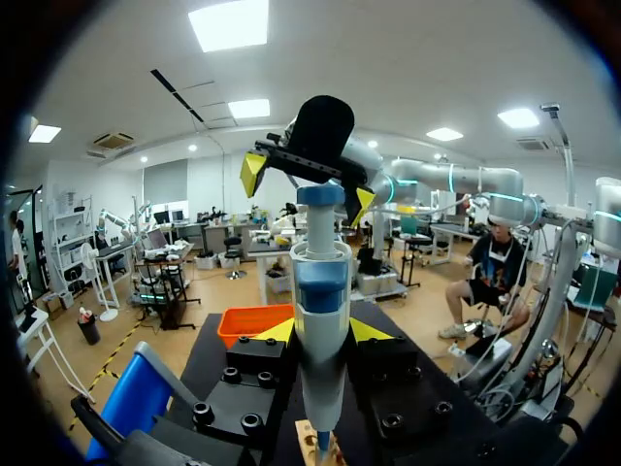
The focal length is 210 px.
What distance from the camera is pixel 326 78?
187.9 centimetres

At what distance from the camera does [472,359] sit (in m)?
0.815

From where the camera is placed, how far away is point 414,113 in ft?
8.733

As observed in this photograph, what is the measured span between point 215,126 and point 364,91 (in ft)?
8.628

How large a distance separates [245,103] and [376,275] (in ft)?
9.450

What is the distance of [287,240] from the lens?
6.266 feet

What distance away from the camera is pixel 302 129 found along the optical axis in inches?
8.00

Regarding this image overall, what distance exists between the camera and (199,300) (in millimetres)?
2194

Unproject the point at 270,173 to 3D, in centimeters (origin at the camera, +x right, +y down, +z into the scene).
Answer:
(-129.1, -180.0, 502.0)

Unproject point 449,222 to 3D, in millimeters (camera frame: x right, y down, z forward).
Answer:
(2987, -462, 4073)

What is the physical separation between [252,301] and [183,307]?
2.947 ft

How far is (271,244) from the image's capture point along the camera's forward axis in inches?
75.91

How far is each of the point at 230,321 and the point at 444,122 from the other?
4157mm

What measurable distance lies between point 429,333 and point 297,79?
311.3cm

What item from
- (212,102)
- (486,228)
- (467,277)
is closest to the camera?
(212,102)

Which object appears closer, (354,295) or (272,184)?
(354,295)

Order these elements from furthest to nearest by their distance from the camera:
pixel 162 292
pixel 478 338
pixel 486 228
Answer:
pixel 486 228
pixel 162 292
pixel 478 338

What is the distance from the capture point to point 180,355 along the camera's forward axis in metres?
1.258

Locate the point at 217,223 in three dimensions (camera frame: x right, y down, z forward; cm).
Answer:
(-209.4, -39.1, 384.7)

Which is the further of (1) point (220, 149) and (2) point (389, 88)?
(1) point (220, 149)

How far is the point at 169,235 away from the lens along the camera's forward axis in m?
4.175

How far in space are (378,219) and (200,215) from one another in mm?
4386

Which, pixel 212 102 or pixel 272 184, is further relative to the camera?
pixel 272 184
